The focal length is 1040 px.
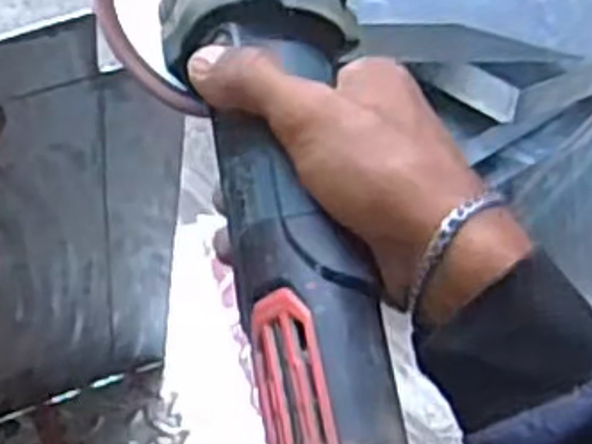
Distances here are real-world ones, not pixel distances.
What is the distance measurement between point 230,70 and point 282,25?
1.62 inches

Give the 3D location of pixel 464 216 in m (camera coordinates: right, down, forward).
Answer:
(0.058, -0.001, 0.367)

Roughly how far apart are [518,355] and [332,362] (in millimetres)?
64

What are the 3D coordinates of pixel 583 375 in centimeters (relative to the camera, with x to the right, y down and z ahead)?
(9.6, 5.2, 35.2)

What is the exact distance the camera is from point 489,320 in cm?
36.6

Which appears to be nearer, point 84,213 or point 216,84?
point 216,84

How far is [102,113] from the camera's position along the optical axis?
56.0 centimetres

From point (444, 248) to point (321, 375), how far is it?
62mm

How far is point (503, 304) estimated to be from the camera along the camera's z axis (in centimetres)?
36.4

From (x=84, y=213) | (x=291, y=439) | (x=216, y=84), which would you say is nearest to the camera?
(x=291, y=439)

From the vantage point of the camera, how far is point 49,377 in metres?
0.857

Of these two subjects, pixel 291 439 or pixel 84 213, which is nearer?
pixel 291 439

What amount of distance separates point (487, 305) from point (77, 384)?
0.595m

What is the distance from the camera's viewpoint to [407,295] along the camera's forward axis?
0.393 m

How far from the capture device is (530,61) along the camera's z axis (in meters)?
1.456

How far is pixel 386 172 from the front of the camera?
37.5 cm

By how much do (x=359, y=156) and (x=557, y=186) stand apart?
951 mm

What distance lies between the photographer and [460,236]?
36.7 cm

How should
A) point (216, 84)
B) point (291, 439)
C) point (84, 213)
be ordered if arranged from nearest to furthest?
point (291, 439) → point (216, 84) → point (84, 213)

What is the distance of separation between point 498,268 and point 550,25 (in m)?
1.213

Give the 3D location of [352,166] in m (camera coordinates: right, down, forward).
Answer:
(0.020, -0.019, 0.377)

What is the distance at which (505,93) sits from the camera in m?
1.370
